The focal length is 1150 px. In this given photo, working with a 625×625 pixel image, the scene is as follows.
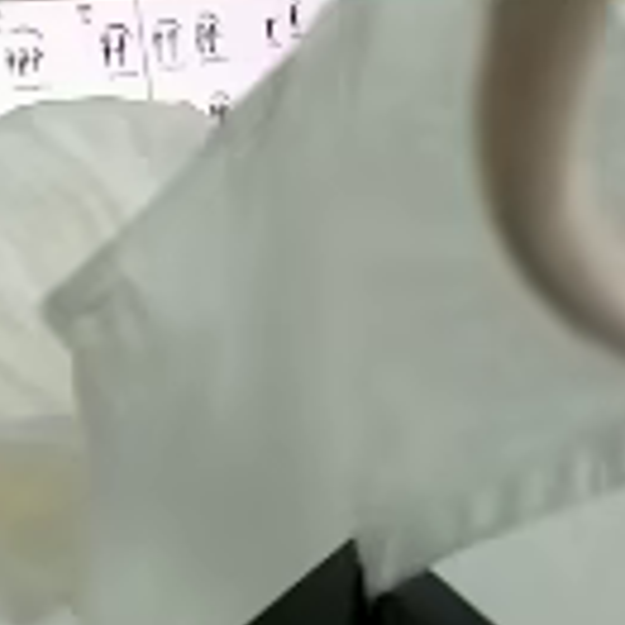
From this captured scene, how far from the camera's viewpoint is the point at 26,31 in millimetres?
367

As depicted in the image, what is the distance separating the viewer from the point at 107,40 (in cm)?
38.1

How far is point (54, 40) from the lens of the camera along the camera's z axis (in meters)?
0.37

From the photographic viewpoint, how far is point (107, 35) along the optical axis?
382 mm
